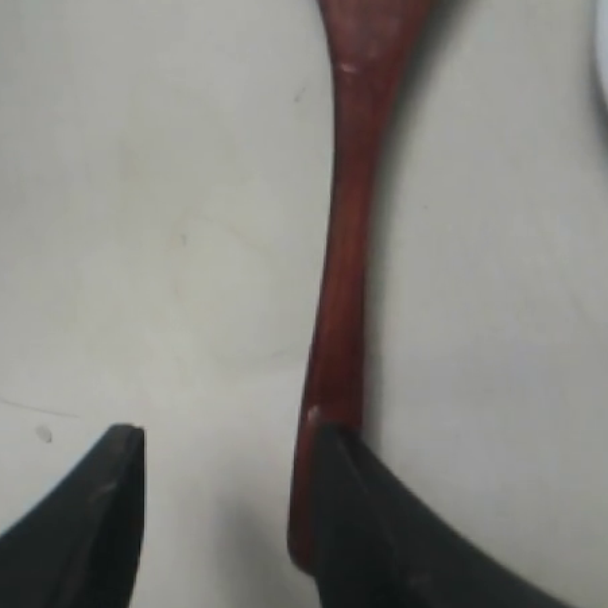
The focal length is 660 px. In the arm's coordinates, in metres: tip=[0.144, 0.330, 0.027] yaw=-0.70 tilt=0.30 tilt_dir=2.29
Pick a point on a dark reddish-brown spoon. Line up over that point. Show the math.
Dark reddish-brown spoon: pixel (372, 33)
Spot straight below the gripper: (272, 394)
Offset right in the image ≈ 0.016 m
Offset up in the image ≈ 0.075 m
Image right, in the arm's axes = (cos(yaw), sin(yaw)) = (cos(-0.70), sin(-0.70)) = (0.765, -0.644)
Image up, in the arm's axes = (-sin(yaw), cos(yaw)) = (0.644, 0.765)
Move = offset right × image right + offset up × image up = 0.016 × (0.765, -0.644) + 0.075 × (0.644, 0.765) = (0.061, 0.047) m
Goal = tip + move = (0.144, 0.330) + (0.061, 0.047) = (0.205, 0.377) m
Distance to move = √(0.061² + 0.047²) = 0.077 m
Lined up before the move (within 0.02 m)? 0.077 ≥ 0.02, so no
